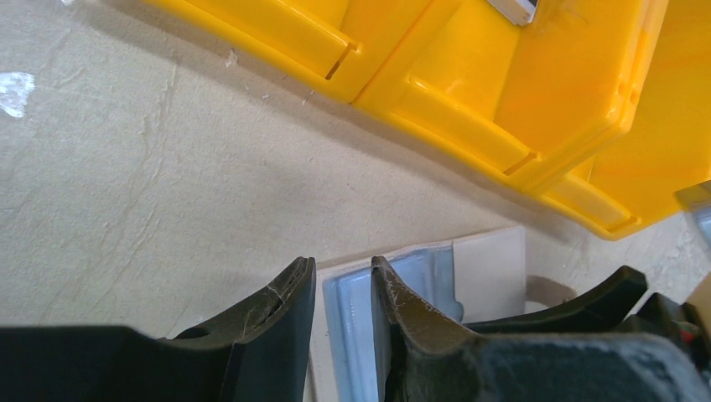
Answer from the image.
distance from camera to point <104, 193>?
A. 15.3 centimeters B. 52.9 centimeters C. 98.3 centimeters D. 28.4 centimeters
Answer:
A. 15.3 centimeters
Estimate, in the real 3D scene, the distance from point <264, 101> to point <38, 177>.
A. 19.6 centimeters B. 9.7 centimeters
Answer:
B. 9.7 centimeters
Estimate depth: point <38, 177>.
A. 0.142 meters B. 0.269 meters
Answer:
A. 0.142 meters
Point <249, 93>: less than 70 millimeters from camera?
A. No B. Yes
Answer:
A. No
